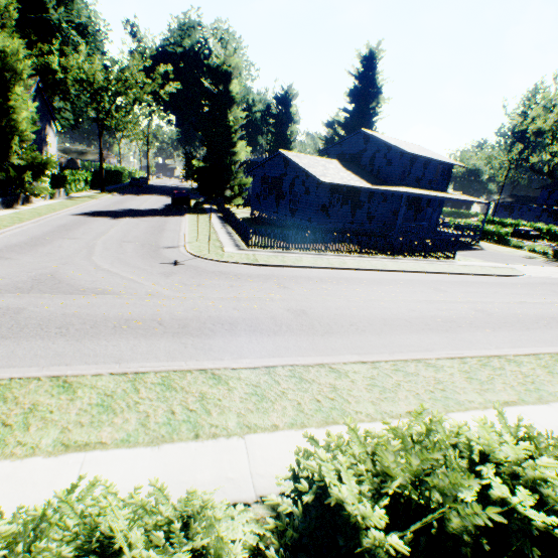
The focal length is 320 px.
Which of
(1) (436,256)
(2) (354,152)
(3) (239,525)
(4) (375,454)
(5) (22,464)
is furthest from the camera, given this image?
(2) (354,152)

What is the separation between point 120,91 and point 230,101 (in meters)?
11.7

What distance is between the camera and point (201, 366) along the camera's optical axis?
6.86 meters

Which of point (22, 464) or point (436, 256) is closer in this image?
point (22, 464)

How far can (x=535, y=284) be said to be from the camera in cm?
1905

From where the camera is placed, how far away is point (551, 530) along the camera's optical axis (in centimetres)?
324

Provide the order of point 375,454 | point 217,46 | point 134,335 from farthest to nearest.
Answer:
point 217,46 → point 134,335 → point 375,454

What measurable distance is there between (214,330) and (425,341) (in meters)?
6.23

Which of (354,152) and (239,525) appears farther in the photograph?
(354,152)

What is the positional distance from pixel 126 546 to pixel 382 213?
33.1 meters

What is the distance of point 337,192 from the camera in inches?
1109

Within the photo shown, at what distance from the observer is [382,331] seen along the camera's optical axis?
9.93 metres

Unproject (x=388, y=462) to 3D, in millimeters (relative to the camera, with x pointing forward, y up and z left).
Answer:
(3392, -1964, -1167)

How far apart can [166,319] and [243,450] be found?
5135 millimetres

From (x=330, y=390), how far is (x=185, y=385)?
2897 millimetres

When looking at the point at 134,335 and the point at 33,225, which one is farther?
the point at 33,225

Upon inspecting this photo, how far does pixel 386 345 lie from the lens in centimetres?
904

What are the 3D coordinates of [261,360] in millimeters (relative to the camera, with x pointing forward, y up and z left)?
(7586, -1924, 418)

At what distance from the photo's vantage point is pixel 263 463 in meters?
4.65

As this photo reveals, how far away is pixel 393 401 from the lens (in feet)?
21.1

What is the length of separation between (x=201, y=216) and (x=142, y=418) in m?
27.1

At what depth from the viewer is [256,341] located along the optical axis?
27.6ft

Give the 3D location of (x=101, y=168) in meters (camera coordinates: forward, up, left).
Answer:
(39.45, 13.35, 21.57)
